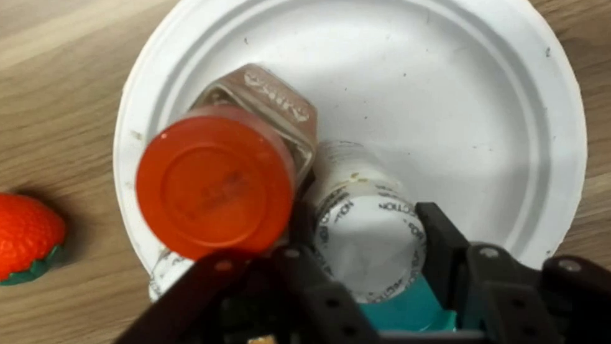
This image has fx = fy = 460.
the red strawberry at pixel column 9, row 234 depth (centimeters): 20.6
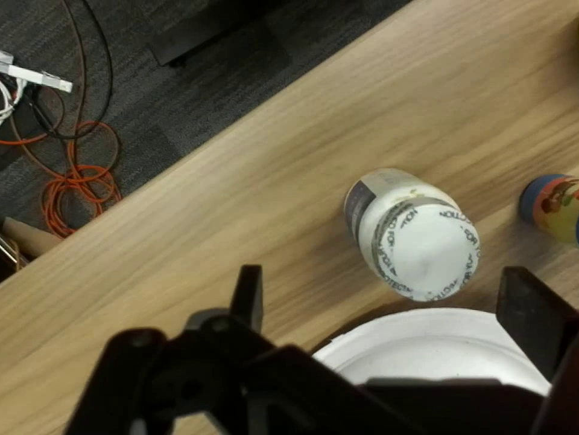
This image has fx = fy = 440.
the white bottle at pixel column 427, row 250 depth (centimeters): 16.8
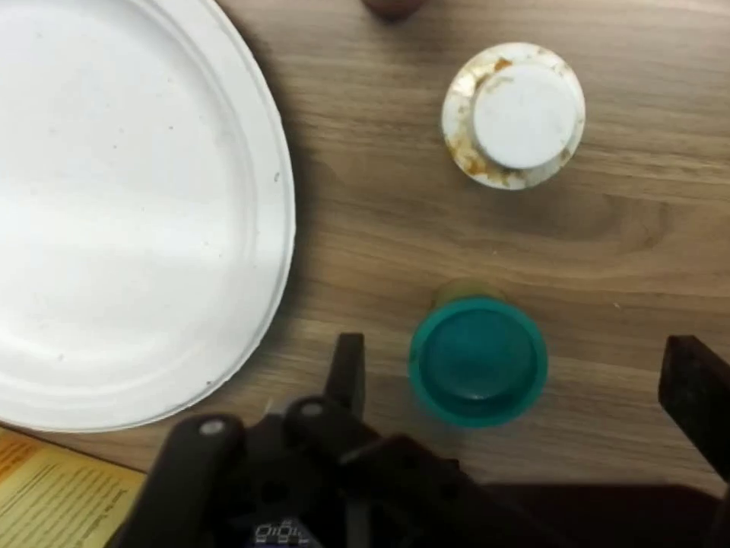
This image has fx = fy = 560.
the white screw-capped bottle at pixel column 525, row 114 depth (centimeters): 13.9
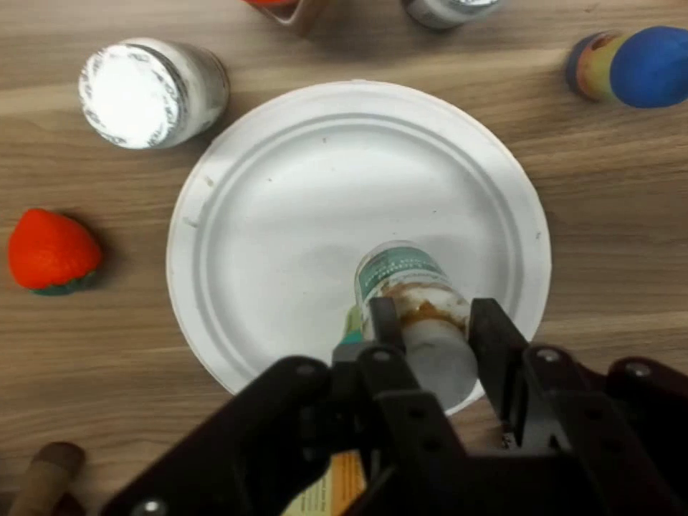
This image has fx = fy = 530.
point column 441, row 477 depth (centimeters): 8.0
